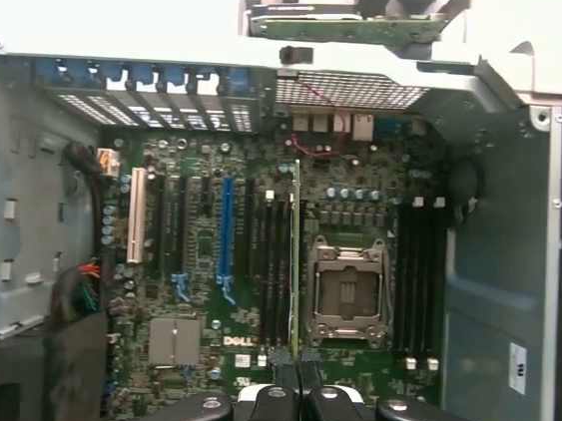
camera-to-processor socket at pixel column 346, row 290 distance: 36.5 centimetres
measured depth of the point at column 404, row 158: 37.5 centimetres
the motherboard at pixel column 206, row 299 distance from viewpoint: 36.2 centimetres
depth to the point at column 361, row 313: 36.6 centimetres
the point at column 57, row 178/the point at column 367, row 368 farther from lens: The point at column 367, row 368
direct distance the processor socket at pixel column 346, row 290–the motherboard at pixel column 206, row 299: 13.1 centimetres
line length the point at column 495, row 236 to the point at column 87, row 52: 30.3 centimetres
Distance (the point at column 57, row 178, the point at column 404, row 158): 30.0 centimetres
